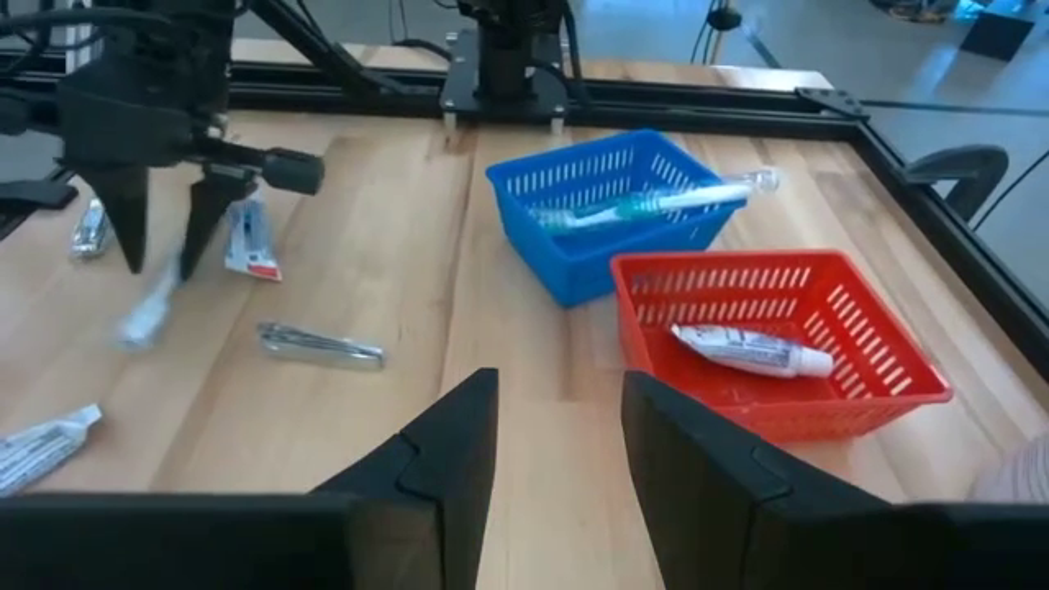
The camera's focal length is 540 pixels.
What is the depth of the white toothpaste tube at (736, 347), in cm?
31.6
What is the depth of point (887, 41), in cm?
306.1
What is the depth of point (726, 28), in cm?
103.4
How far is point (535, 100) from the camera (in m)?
0.529
